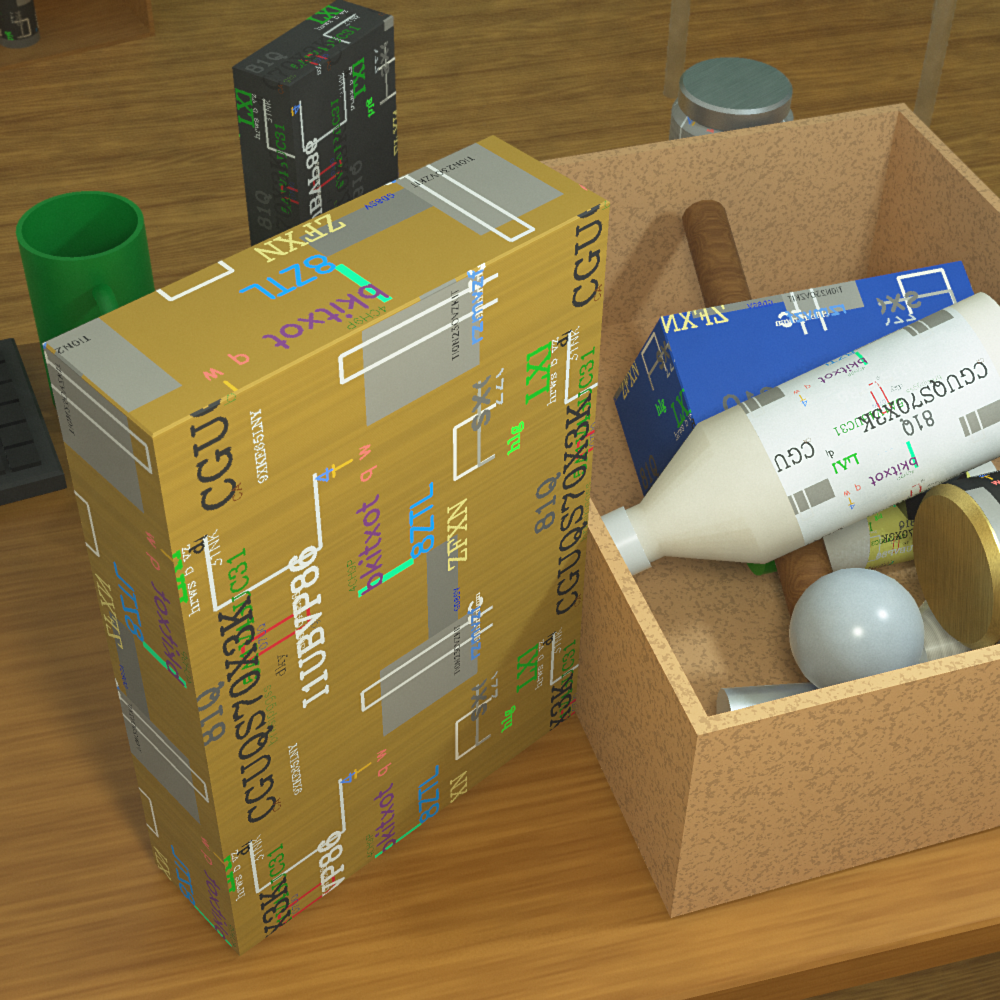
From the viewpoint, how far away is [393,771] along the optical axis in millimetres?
688

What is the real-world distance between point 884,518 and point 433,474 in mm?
303

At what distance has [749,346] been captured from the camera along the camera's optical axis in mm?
809

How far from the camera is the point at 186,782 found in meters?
0.623

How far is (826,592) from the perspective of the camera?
69.7 cm

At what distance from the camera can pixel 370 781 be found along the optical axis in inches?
26.74

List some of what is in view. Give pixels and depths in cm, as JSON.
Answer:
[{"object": "ball", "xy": [855, 627], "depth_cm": 68.4}]

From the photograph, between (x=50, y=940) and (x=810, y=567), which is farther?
(x=810, y=567)

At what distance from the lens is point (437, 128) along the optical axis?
2.488 metres

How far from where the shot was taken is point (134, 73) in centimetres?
260.0

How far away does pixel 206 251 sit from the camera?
7.353ft

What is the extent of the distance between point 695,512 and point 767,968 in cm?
19.2

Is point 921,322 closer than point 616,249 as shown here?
Yes

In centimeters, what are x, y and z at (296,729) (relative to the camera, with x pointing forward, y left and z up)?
(62.2, 7.6, -8.6)

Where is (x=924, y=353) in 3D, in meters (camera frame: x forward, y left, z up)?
(0.702, -0.180, 0.062)

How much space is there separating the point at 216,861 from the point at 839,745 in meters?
0.247

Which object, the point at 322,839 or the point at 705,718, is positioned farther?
the point at 322,839

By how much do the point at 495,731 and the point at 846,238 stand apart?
1.436 ft
